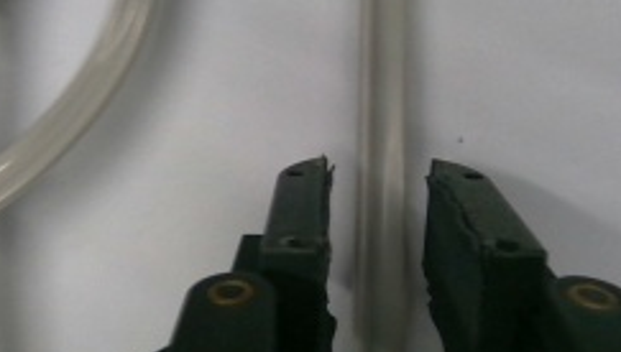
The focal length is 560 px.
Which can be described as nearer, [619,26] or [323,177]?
[323,177]

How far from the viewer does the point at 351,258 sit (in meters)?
0.10

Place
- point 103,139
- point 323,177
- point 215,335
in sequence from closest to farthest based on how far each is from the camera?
point 215,335
point 323,177
point 103,139

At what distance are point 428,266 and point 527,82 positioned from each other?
6.0cm

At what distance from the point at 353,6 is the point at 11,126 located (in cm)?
8.3

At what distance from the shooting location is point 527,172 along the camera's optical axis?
0.401 ft

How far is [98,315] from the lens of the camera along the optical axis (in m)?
0.10

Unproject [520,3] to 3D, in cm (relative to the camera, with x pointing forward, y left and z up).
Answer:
(13.3, -5.1, 4.2)

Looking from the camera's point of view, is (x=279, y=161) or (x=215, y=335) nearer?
(x=215, y=335)

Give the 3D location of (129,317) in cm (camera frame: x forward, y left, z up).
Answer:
(10.0, 3.2, -2.5)

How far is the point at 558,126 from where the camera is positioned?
0.406 ft

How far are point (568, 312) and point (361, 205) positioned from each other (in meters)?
0.04

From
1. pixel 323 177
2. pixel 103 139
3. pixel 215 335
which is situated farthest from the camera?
pixel 103 139

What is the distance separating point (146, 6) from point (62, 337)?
0.255 feet

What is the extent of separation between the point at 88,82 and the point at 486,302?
8.8 cm

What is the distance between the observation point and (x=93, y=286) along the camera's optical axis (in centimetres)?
10.7

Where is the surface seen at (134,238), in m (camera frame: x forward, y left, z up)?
(0.115, 0.036, -0.013)

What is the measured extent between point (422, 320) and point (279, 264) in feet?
0.12

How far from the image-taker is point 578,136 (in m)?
0.12

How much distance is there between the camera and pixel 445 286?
0.270ft

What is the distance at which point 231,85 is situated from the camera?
135mm

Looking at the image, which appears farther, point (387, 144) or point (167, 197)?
point (167, 197)

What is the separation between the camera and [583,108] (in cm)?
12.4
